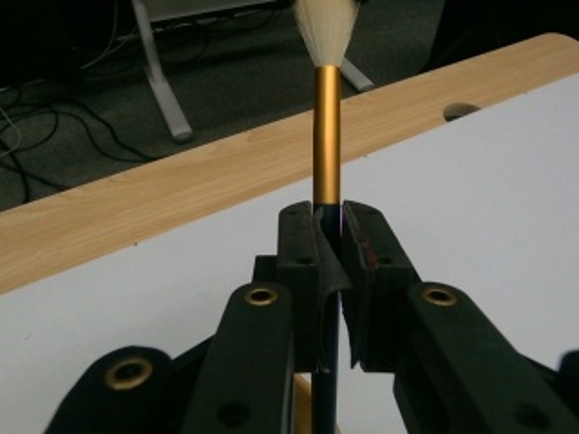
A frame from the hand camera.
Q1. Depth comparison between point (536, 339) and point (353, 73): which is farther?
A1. Point (353, 73) is more distant.

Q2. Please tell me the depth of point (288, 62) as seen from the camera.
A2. Point (288, 62) sits about 65 in away.

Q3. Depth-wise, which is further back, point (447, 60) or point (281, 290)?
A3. Point (447, 60), I'd say.

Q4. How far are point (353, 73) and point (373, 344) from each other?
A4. Close to 64 in.

